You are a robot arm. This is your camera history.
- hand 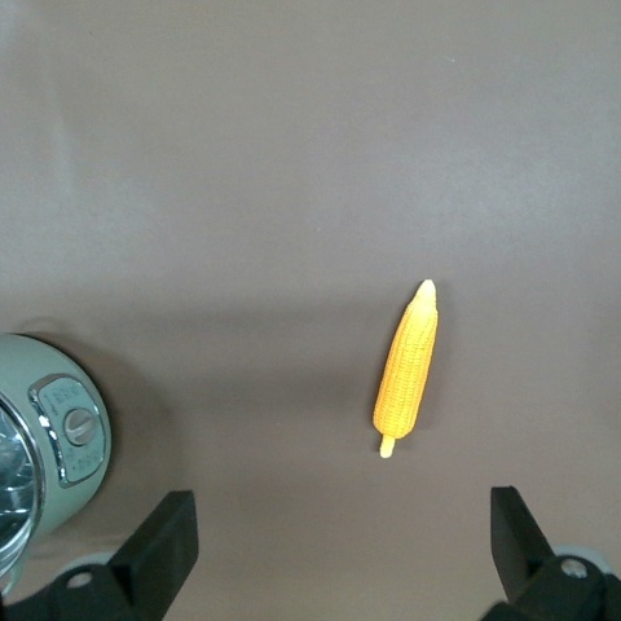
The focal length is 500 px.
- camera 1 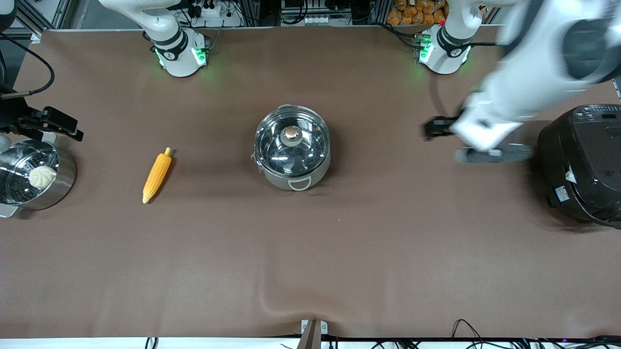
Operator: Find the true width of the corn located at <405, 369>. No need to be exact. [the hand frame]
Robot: 5 cm.
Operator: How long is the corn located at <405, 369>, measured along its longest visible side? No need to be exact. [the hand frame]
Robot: 22 cm.
